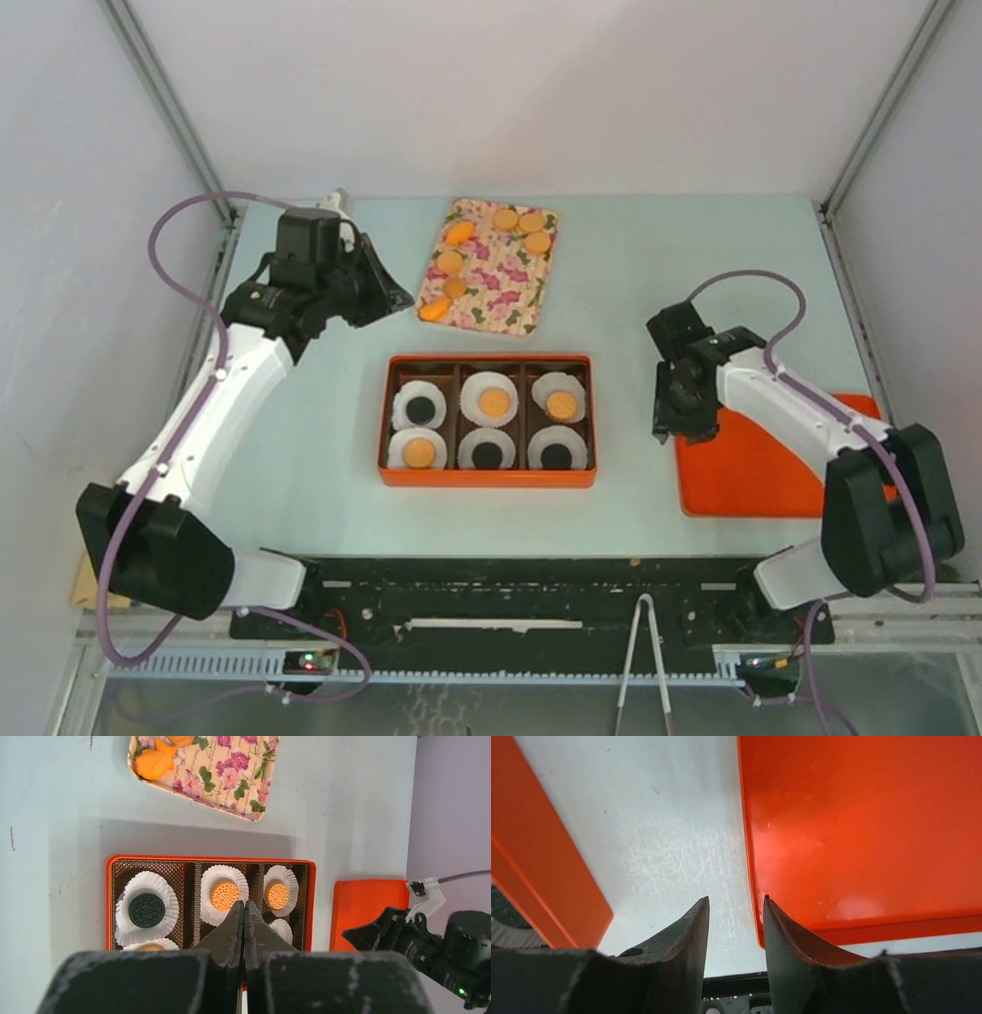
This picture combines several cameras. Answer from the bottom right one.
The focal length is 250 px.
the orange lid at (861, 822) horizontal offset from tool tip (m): right 0.090
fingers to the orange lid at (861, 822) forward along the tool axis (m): 0.060
